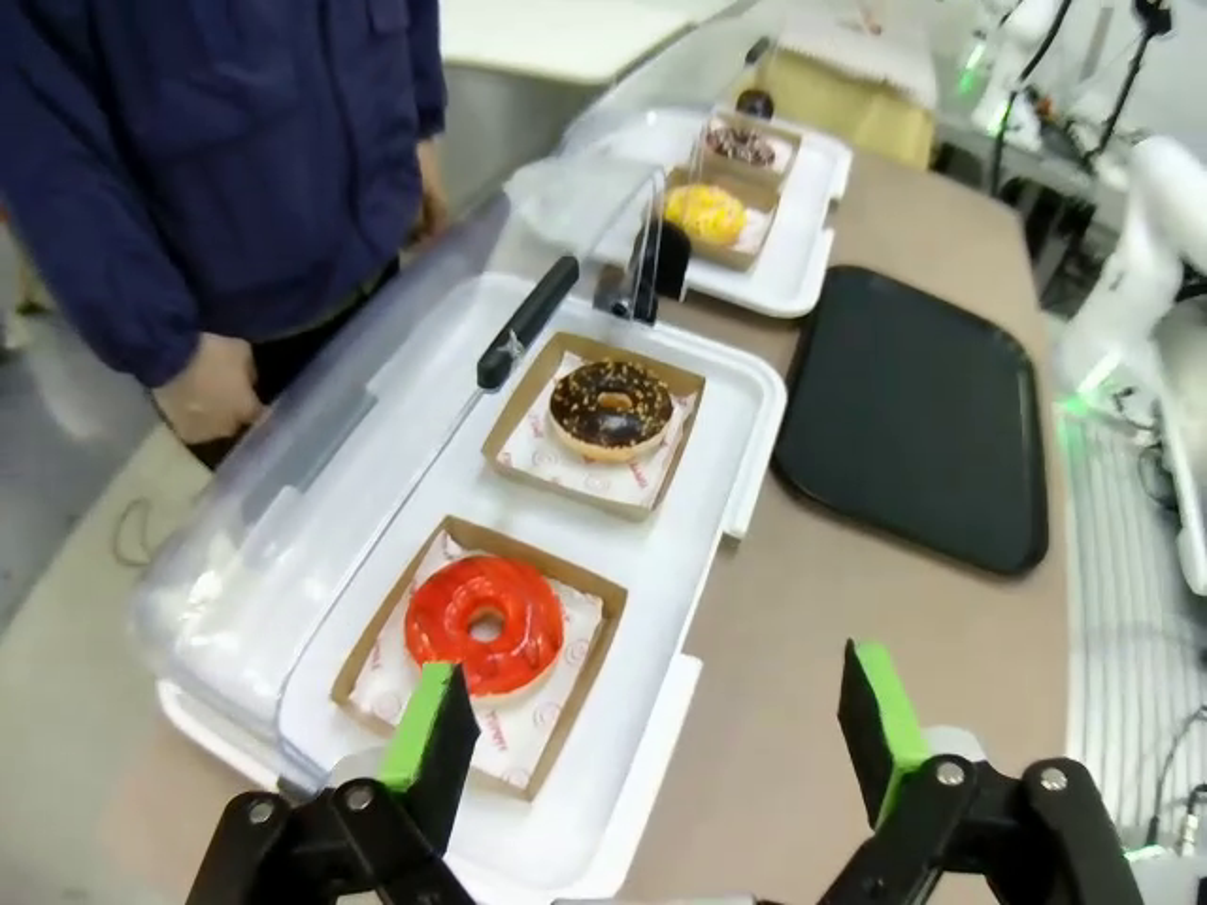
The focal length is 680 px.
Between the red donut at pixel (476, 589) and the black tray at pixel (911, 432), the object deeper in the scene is the black tray.
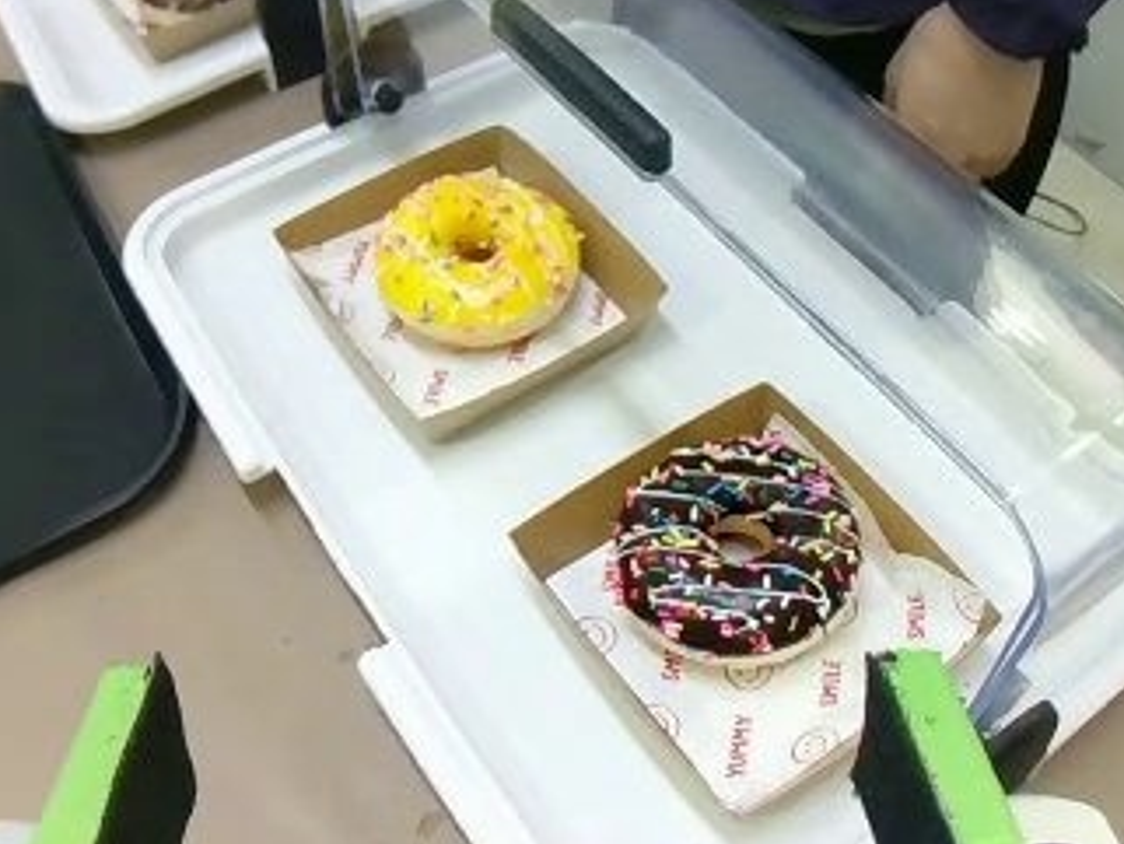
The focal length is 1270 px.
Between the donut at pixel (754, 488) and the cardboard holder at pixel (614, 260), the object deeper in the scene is the cardboard holder.
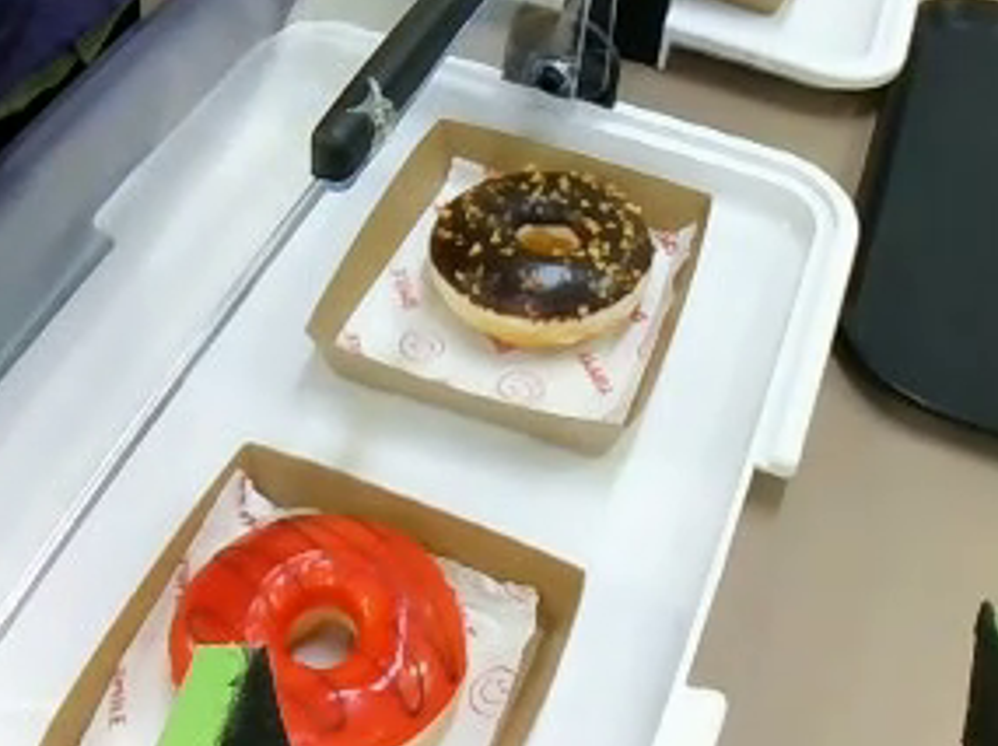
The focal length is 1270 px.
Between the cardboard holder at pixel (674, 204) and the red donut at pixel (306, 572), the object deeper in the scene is the cardboard holder.
